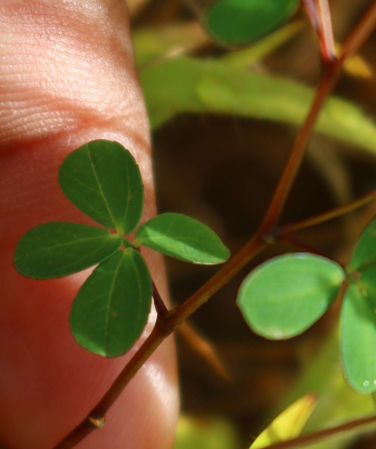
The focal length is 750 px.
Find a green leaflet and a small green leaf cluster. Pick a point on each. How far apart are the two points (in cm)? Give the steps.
Green leaflet: pixel (288, 294), depth ~ 5.6 cm
Small green leaf cluster: pixel (114, 253), depth ~ 5.5 cm
Gap across the image ~ 1.3 cm
Depth gap = 5.6 - 5.5 = 0.1 cm
Distance = sqrt(gap across the image**2 + depth gap**2) = sqrt(1.3**2 + 0.1**2) = 1.3 cm
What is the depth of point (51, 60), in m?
0.07
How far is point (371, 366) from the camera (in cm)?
5.7
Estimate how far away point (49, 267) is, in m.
0.06
